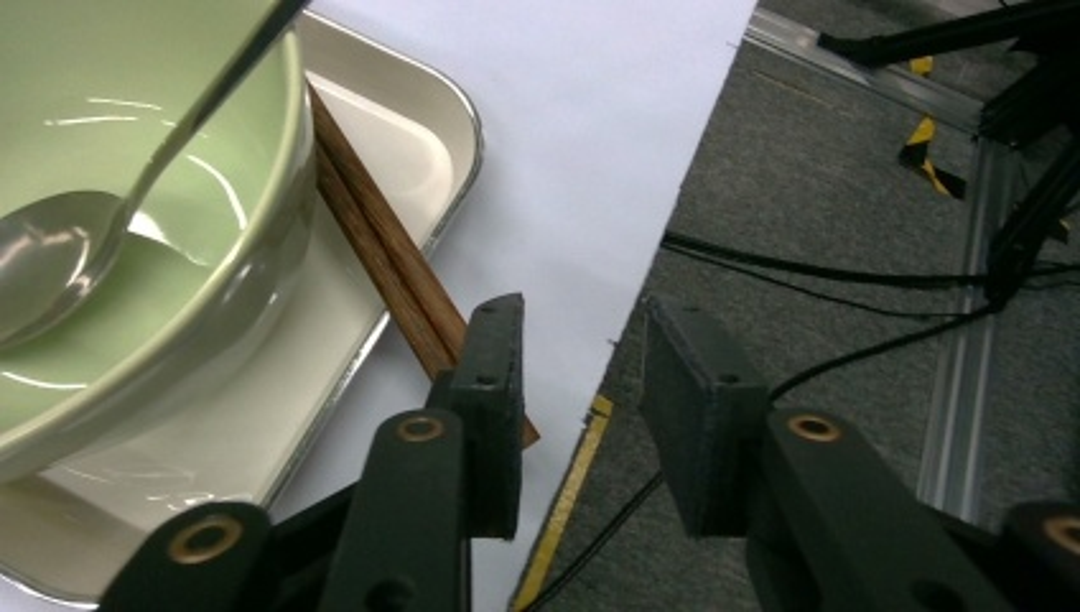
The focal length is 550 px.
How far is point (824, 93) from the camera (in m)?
1.036
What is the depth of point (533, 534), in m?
0.136
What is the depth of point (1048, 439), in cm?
85.4
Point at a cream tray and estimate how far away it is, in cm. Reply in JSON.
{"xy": [421, 126], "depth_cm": 16.9}
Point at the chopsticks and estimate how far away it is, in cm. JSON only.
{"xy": [393, 274], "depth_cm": 14.0}
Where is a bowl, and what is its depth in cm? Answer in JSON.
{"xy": [192, 192], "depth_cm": 14.1}
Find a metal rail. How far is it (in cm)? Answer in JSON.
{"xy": [969, 383], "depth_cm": 86.9}
